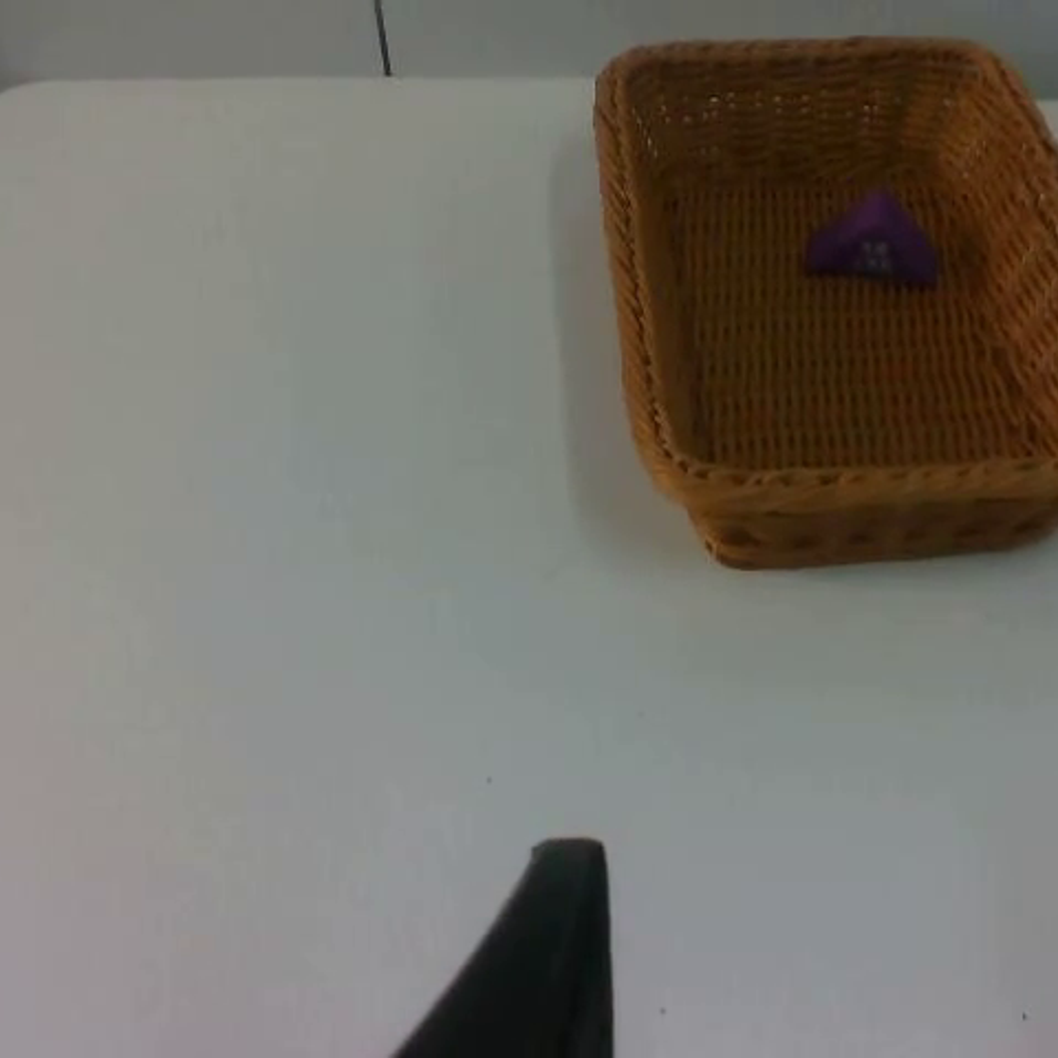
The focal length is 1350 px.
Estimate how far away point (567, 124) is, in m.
0.746
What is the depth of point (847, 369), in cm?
60.1
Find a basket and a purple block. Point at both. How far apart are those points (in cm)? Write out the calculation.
Basket: pixel (827, 417), depth ≈ 58.0 cm
Purple block: pixel (871, 241), depth ≈ 62.4 cm
Offset across the image ≈ 8.9 cm
Depth offset = 62.4 - 58.0 = 4.4 cm
Distance = sqrt(offset across the image^2 + depth offset^2) = sqrt(8.9^2 + 4.4^2) = 9.9 cm
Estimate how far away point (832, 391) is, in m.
0.591
